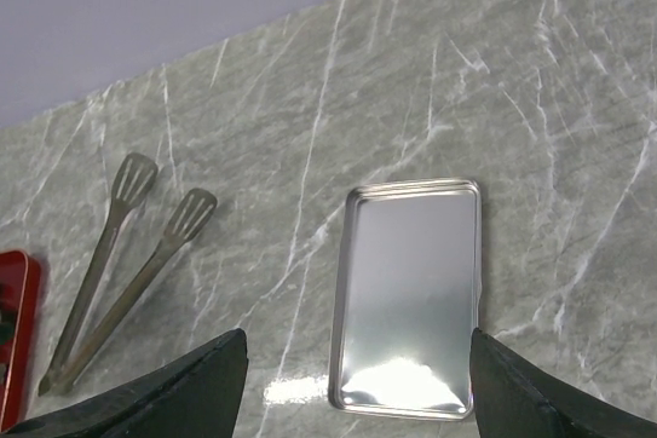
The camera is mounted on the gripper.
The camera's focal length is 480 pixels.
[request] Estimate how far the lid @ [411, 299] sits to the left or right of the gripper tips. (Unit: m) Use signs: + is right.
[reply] 0.037
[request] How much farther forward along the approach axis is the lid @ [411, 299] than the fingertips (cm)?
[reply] 16.0
